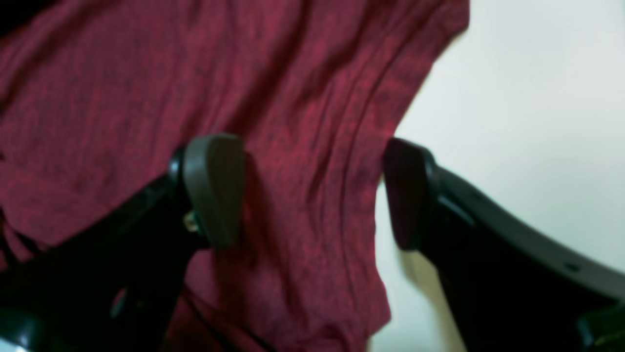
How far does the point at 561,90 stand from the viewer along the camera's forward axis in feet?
0.424

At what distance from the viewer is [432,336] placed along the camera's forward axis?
0.460 feet

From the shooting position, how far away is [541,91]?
128 mm

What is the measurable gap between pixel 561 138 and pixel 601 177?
3.7cm

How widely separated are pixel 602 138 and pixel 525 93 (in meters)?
0.055

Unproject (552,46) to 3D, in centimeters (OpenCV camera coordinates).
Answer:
(11.4, -6.2, 12.5)

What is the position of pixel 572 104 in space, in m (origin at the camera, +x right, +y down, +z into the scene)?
(0.129, -0.036, 0.131)

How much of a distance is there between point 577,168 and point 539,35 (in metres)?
0.071

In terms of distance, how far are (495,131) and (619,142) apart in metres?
0.078

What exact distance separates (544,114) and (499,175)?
3.7cm

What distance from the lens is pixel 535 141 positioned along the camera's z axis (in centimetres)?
13.2

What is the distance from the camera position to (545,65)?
0.126m

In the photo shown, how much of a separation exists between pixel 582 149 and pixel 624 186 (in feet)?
0.130

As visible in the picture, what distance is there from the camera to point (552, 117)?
131 millimetres

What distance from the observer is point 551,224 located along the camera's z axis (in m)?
0.142

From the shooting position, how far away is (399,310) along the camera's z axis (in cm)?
13.5

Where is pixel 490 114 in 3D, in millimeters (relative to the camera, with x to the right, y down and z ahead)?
(84, -29, 126)

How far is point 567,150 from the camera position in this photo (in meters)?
0.135
